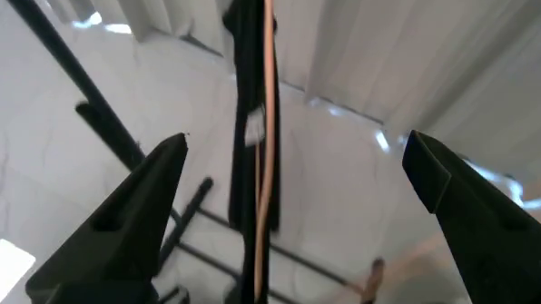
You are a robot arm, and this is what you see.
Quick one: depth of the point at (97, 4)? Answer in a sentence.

The point at (97, 4) lies at roughly 142.0 cm from the camera.

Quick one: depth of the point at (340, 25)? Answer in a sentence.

The point at (340, 25) lies at roughly 104.3 cm from the camera.

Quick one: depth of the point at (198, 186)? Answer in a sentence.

The point at (198, 186) lies at roughly 118.0 cm from the camera.

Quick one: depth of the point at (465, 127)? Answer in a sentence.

The point at (465, 127) lies at roughly 114.7 cm from the camera.

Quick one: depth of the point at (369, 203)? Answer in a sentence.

The point at (369, 203) lies at roughly 118.9 cm from the camera.

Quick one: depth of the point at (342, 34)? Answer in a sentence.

The point at (342, 34) lies at roughly 107.9 cm from the camera.

